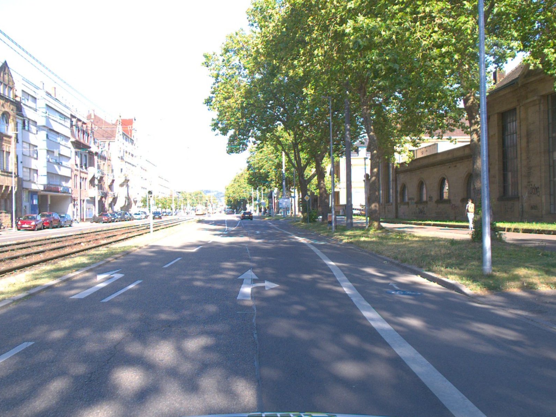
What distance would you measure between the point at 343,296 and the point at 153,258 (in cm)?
999

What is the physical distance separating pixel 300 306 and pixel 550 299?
15.1ft

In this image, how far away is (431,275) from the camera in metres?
13.9

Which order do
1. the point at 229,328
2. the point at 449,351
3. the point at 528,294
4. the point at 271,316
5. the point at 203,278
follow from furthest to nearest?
the point at 203,278, the point at 528,294, the point at 271,316, the point at 229,328, the point at 449,351

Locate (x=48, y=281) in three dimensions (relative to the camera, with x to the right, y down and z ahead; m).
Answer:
(-5.07, 1.54, 12.24)

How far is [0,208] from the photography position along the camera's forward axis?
56091 millimetres

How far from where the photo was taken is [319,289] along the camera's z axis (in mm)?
11936

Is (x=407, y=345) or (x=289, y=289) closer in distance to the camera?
(x=407, y=345)

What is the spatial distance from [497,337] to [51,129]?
243 feet

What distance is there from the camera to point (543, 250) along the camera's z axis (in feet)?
58.1

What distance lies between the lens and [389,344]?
6.91m

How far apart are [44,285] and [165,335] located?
217 inches

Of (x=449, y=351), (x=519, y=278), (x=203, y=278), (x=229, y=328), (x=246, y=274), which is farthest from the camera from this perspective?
(x=246, y=274)

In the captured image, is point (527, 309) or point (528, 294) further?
point (528, 294)

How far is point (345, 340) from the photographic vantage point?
714 cm

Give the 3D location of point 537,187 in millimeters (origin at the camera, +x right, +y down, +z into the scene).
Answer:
(14547, -1098, 31867)

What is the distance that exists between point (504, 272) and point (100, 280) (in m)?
8.83

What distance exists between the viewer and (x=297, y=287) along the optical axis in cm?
1214

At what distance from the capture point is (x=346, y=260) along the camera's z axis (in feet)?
63.1

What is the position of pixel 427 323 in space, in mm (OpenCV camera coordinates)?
(2231, 1627, 8439)

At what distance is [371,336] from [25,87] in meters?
66.1

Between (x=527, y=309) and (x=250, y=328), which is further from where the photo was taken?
(x=527, y=309)

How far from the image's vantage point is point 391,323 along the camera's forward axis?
27.4 ft
